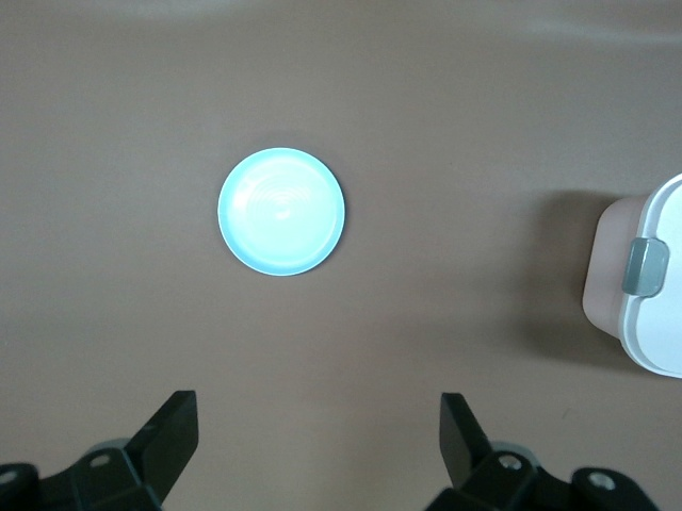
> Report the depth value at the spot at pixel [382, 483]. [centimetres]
65.0 centimetres
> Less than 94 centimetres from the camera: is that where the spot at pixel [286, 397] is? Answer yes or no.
yes
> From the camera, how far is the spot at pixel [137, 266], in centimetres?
63.1 centimetres
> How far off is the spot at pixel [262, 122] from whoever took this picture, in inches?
23.9 inches
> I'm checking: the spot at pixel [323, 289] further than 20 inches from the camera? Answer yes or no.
yes
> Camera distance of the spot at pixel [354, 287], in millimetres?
625 millimetres
